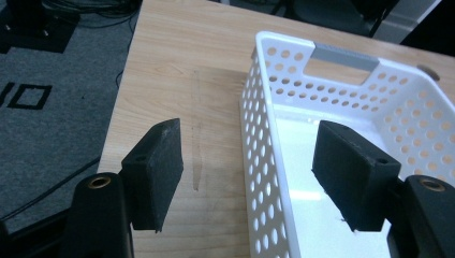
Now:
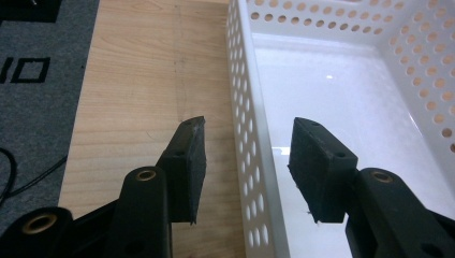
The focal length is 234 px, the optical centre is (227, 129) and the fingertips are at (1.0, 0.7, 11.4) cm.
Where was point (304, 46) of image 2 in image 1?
[309, 117]
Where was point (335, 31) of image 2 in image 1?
[337, 107]
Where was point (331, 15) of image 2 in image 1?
[334, 94]
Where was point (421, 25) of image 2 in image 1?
[412, 111]
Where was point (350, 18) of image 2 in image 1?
[351, 98]
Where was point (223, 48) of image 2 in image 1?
[237, 116]
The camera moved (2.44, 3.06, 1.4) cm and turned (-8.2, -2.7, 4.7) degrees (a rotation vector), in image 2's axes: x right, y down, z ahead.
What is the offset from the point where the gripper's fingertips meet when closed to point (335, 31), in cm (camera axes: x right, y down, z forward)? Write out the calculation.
Match in image 1: (337, 107)
Lens distortion: small
Corrected for the turn = (337, 107) rotated by (8.2, 2.7, -4.7) degrees = (350, 62)
Shift in y = 62 - 31 = 31 px
Pixels from centre = 62 - 129 = -67 px
Depth = (focal length × move down - pixels from centre × move ahead) / shift = (234 × 3.06 - (-67) × 1.4) / 31 = (716.04 - (-93.8)) / 31 = 809.84 / 31 = 26.1 cm
Right of the camera = (x - centre x) × depth / focal length = (335 - 227) × 26.1 / 234 = 12.0 cm
Down from the camera = (y - centre y) × depth / focal length = (31 - 129) × 26.1 / 234 = -10.9 cm
Offset = (right, down, depth) - fingertips = (12.0, -10.9, 26.1) - (1.0, 0.7, 11.4) = (11.0, -11.6, 14.7) cm
Between the fingers? no
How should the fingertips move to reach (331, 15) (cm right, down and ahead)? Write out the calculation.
Match in image 1: (334, 94)
Lens distortion: small
Corrected for the turn = (334, 94) rotated by (8.2, 2.7, -4.7) degrees = (347, 48)
Shift in y = 48 - 15 = 33 px
Pixels from centre = 48 - 129 = -81 px
Depth = (focal length × move down - pixels from centre × move ahead) / shift = (234 × 3.06 - (-81) × 1.4) / 33 = (716.04 - (-113.4)) / 33 = 829.44 / 33 = 25.1 cm
Right of the camera = (x - centre x) × depth / focal length = (331 - 227) × 25.1 / 234 = 11.2 cm
Down from the camera = (y - centre y) × depth / focal length = (15 - 129) × 25.1 / 234 = -12.2 cm
Offset = (right, down, depth) - fingertips = (11.2, -12.2, 25.1) - (1.0, 0.7, 11.4) = (10.2, -12.9, 13.7) cm
Between the fingers? no
